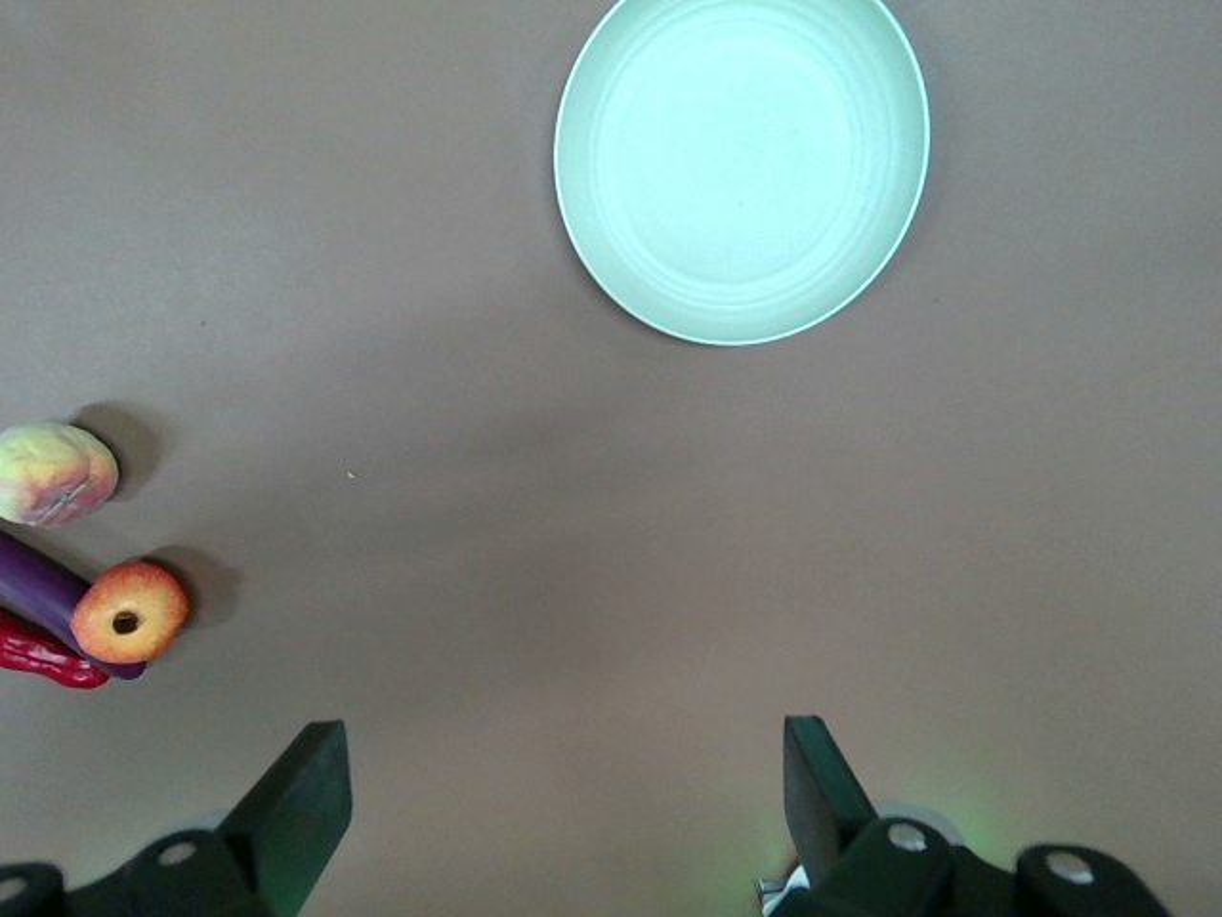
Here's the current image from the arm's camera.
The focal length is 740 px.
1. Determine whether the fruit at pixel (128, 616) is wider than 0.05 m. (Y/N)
Y
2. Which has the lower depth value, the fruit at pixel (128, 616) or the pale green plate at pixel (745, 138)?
The pale green plate
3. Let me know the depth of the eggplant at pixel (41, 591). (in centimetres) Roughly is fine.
57 cm
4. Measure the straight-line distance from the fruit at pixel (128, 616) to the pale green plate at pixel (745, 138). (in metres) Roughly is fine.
0.55 m
